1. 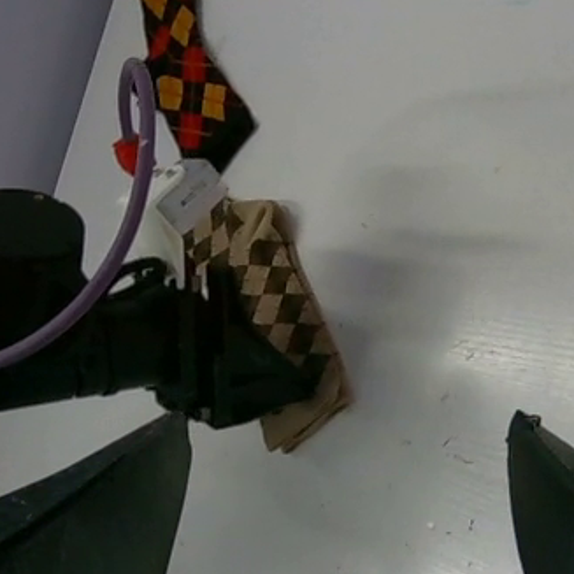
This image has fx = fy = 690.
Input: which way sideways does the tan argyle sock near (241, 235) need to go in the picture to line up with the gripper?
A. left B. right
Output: B. right
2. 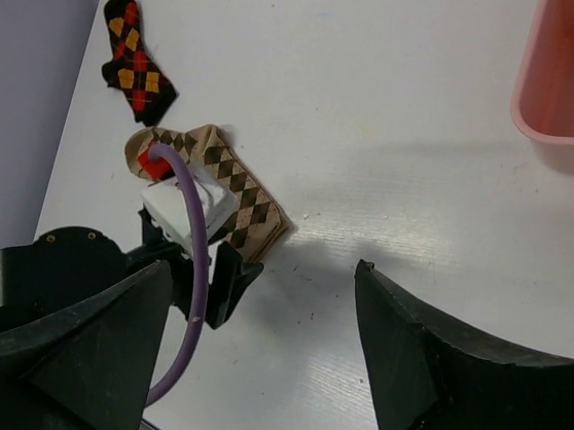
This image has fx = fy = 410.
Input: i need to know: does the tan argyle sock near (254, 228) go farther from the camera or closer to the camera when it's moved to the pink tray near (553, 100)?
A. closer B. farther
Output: A. closer
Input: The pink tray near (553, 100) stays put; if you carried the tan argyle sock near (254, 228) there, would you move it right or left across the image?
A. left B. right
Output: B. right
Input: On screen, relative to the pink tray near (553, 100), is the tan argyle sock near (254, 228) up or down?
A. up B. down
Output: B. down
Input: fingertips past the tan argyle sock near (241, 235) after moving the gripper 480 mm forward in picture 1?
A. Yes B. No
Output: A. Yes
